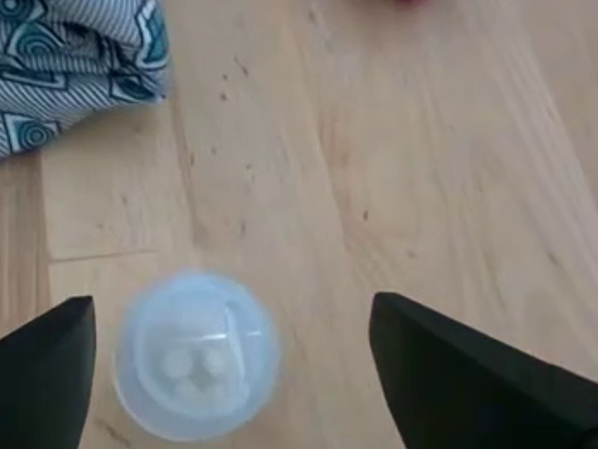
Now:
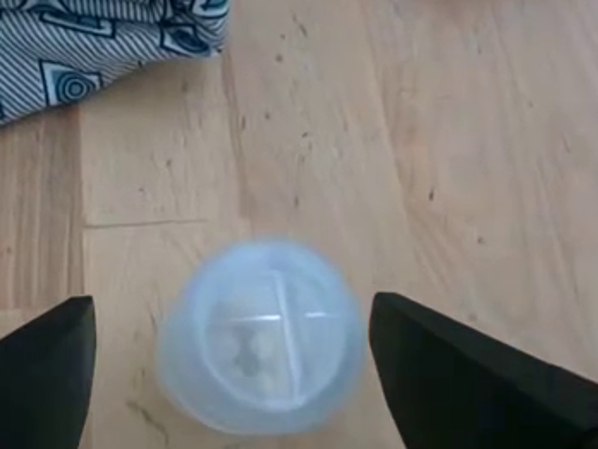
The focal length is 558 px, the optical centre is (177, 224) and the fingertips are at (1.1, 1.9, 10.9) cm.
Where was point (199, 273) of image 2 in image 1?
[154, 298]
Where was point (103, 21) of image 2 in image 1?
[57, 75]
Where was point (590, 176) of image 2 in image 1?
[507, 190]
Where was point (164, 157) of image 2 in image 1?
[120, 194]
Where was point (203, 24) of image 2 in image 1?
[147, 75]
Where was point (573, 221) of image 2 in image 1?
[494, 232]
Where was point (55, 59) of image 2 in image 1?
[16, 111]
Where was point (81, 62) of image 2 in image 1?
[39, 113]
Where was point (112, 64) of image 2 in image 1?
[68, 113]
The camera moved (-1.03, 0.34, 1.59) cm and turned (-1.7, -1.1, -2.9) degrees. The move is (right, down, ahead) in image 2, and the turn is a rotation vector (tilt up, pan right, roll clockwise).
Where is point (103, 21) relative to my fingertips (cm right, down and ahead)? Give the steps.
In image 1: (57, 75)
Lens distortion: small
With the camera's turn undone = (57, 75) rotated by (1.7, 1.1, 2.9) degrees = (75, 52)
Shift in y = 52 − 21 = 31 px
Pixels from centre = 52 − 224 = -172 px
Depth = (focal length × move down − pixels from centre × move ahead) ÷ shift = (558 × 0.34 − (-172) × 1.59) ÷ 31 = (189.72 − (-273.48)) ÷ 31 = 463.2 ÷ 31 = 14.9 cm
Right of the camera = (x − centre x) × depth ÷ focal length = (103 − 177) × 14.9 ÷ 558 = -2.0 cm
Down from the camera = (y − centre y) × depth ÷ focal length = (21 − 224) × 14.9 ÷ 558 = -5.4 cm
Offset = (right, down, depth) − fingertips = (-2.0, -5.4, 14.9) − (1.1, 1.9, 10.9) = (-3.1, -7.3, 4.0) cm
Between the fingers? no
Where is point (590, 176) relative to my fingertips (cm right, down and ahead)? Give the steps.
In image 1: (507, 190)
Lens distortion: small
With the camera's turn undone = (507, 190) rotated by (1.7, 1.1, 2.9) degrees = (524, 190)
Shift in x = 524 − 590 = -66 px
Pixels from centre = 524 − 177 = 347 px
Depth = (focal length × move right − pixels from centre × move ahead) ÷ shift = (558 × (-1.03) − 347 × 1.59) ÷ (-66) = (-574.74 − 551.73) ÷ (-66) = -1126.47 ÷ (-66) = 17.1 cm
Right of the camera = (x − centre x) × depth ÷ focal length = (590 − 177) × 17.1 ÷ 558 = 12.7 cm
Down from the camera = (y − centre y) × depth ÷ focal length = (176 − 224) × 17.1 ÷ 558 = -1.5 cm
Offset = (right, down, depth) − fingertips = (12.7, -1.5, 17.1) − (1.1, 1.9, 10.9) = (11.6, -3.4, 6.2) cm
Between the fingers? no
